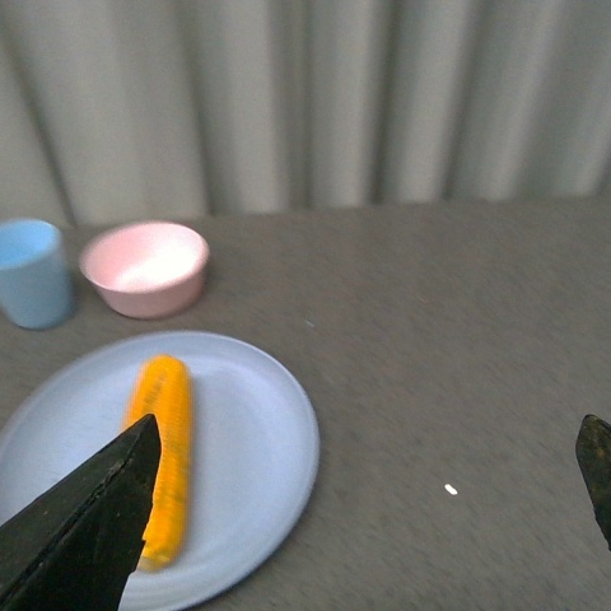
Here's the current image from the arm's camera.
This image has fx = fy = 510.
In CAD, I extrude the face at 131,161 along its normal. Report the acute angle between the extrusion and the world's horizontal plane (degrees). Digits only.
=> 5
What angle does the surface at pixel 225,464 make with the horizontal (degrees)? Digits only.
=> 2
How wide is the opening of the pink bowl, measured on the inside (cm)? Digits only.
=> 11.8
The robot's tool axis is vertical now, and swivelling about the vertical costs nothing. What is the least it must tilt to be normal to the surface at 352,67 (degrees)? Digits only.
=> 88
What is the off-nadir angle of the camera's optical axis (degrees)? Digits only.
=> 51
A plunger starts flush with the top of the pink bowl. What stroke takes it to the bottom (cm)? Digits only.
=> 4.3
